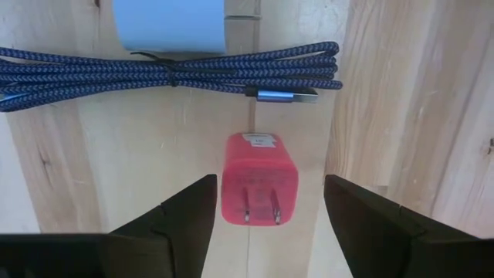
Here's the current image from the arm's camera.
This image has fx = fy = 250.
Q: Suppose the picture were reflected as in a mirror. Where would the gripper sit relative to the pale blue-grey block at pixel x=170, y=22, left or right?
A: left
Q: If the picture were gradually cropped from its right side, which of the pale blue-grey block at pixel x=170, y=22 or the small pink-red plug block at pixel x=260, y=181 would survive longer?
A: the pale blue-grey block
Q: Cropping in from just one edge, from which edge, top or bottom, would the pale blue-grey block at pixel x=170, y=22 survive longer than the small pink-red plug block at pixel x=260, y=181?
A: bottom
